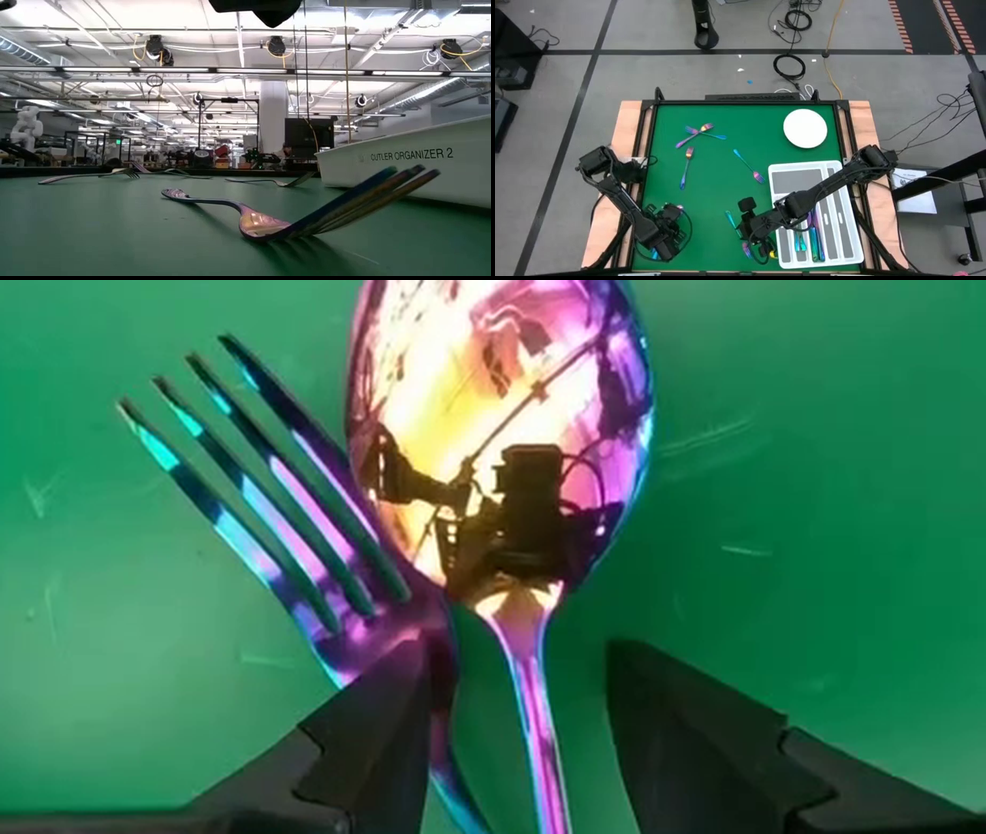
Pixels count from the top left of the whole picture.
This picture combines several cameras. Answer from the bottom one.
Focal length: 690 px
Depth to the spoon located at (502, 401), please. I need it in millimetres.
Around 86 millimetres.
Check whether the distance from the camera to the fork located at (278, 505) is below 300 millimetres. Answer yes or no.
Yes.
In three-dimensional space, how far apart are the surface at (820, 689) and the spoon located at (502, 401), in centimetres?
Around 6.3 centimetres.
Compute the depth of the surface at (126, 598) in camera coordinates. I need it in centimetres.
Around 11.7 centimetres.
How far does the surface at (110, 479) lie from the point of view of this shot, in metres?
Around 0.113 metres.
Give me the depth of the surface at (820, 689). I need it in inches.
Around 4.1 inches.
